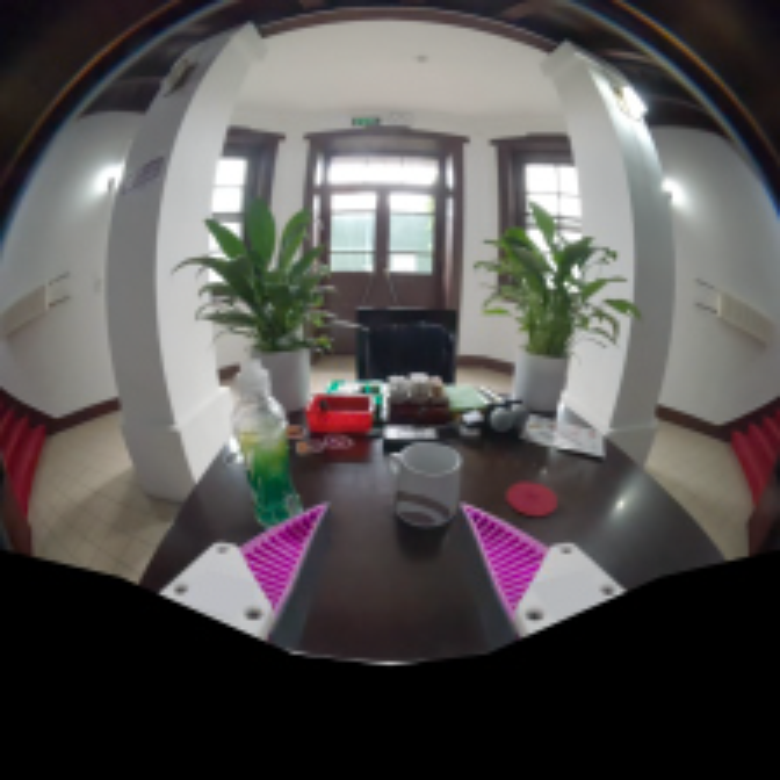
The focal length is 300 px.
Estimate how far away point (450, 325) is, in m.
1.31
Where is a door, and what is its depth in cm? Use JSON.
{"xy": [384, 217], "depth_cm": 332.4}
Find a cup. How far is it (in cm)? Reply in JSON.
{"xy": [426, 482], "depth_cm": 37.0}
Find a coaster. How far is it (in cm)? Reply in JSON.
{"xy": [534, 503], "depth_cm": 42.2}
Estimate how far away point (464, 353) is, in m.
3.73
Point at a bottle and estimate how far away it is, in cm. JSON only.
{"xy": [266, 457], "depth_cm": 32.3}
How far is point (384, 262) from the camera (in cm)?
357.5
